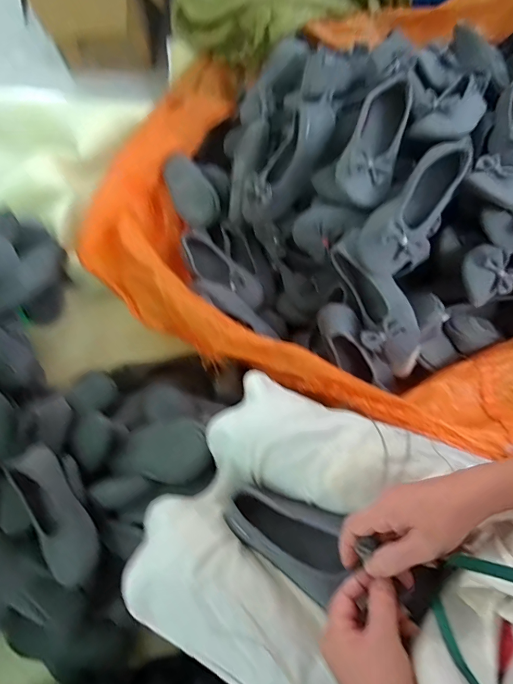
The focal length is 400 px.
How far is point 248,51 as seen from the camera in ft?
3.559

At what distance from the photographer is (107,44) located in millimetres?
1287

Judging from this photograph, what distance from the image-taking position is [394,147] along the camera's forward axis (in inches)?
27.18

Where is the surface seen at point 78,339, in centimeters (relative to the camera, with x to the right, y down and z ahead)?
(-46.0, -0.4, 105.7)

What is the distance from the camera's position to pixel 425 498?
351 mm

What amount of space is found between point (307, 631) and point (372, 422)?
0.233m

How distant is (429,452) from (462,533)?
13.5 centimetres

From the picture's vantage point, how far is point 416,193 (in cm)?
63.9

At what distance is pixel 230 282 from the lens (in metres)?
0.841

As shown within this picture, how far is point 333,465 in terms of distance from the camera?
17.61 inches

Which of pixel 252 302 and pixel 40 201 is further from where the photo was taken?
pixel 40 201

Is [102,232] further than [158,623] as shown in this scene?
Yes

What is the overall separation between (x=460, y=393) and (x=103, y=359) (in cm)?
85.2

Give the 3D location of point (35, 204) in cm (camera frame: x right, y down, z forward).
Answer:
(-57.7, -35.7, 107.6)

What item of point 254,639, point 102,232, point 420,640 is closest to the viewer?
point 420,640

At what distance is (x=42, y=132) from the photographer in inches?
46.52

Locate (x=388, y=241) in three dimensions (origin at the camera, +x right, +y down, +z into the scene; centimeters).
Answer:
(20.4, -15.3, 62.4)

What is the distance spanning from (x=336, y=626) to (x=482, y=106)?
2.990 ft

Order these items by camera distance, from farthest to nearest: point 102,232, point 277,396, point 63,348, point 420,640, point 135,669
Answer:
point 63,348, point 102,232, point 135,669, point 277,396, point 420,640

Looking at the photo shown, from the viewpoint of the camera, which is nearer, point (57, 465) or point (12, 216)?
point (57, 465)

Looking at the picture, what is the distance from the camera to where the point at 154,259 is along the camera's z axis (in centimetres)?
80.8

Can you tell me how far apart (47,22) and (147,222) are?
30.38 inches

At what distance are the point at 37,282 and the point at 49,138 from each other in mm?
532
